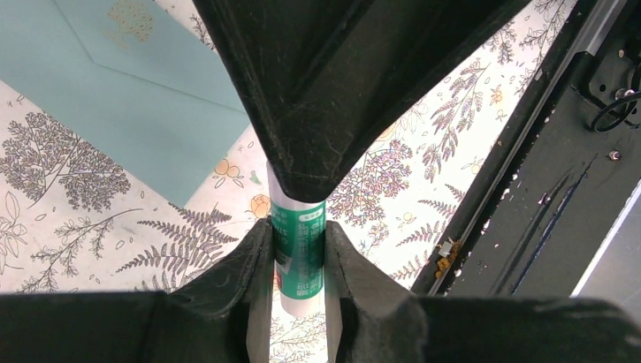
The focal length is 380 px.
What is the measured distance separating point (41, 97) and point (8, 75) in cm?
2.5

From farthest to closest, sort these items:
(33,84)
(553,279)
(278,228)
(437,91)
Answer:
(553,279) → (437,91) → (33,84) → (278,228)

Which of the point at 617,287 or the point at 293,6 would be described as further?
the point at 617,287

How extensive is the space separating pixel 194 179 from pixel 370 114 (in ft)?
0.746

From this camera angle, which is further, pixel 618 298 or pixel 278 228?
pixel 618 298

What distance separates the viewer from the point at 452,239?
0.348 m

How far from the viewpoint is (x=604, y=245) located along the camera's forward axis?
37.4 cm

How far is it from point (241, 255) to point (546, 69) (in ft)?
1.121

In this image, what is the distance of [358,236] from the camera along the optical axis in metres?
0.326

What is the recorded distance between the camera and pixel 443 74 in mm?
80

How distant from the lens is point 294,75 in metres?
0.082

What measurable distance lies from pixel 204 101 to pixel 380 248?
0.621 feet

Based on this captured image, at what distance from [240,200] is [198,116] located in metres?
0.072

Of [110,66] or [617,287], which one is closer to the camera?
[110,66]

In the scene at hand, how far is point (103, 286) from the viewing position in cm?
29.0

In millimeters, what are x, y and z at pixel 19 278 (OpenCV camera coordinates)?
(-229, 74, 277)

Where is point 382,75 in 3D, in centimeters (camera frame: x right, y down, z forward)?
(1.4, -2.4, 8.5)

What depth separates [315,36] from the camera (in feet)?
0.253

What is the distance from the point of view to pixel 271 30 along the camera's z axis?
7.5 cm

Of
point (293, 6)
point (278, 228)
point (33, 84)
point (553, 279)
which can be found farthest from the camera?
point (553, 279)

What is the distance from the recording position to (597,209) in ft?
1.197

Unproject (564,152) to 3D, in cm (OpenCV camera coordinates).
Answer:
(22.0, -2.6, 34.9)

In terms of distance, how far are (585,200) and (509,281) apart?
103mm
